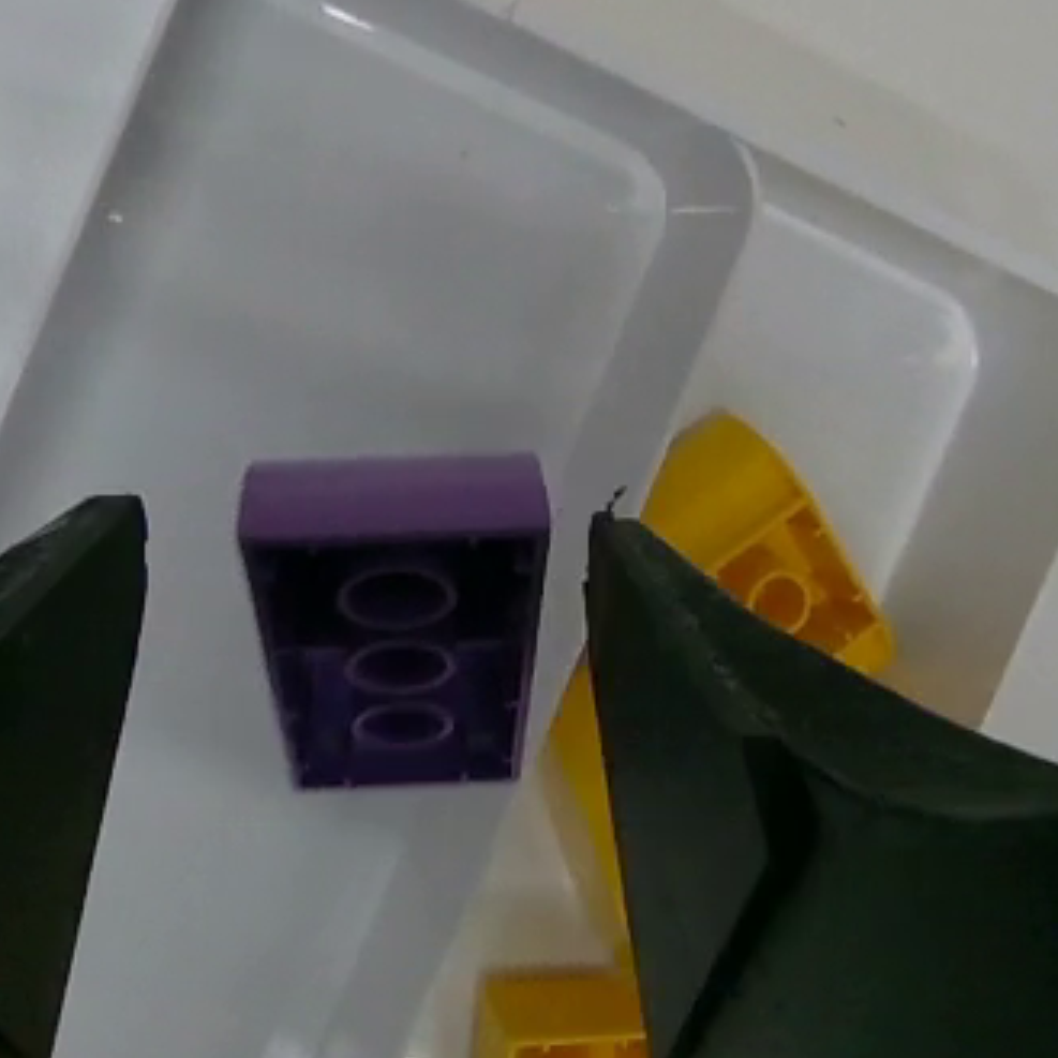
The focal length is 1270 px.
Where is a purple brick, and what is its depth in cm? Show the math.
Location: (393, 619)
Opposite edges: (258, 625), (534, 615)
Span in pixels = sqrt((534 - 258)**2 + (625 - 615)**2) = 276 px
Actual span ~ 3.3 cm
Distance = focal length * actual span / span in pixels = 1270 * 3.3 / 276 = 15.2 cm
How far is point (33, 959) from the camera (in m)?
0.109
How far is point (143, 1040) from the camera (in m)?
0.242
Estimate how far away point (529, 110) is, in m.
0.237
